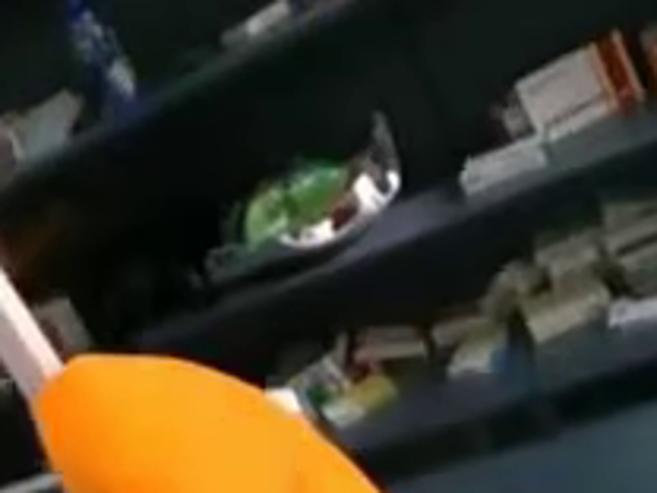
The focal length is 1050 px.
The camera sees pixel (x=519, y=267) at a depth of 6.5 ft.
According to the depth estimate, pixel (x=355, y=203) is 5.6 ft from the camera.
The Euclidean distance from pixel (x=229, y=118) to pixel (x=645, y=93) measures 2.3 ft.
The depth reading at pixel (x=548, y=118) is 5.8 ft.
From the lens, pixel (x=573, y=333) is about 6.3 ft away.
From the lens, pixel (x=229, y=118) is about 6.4 ft away.
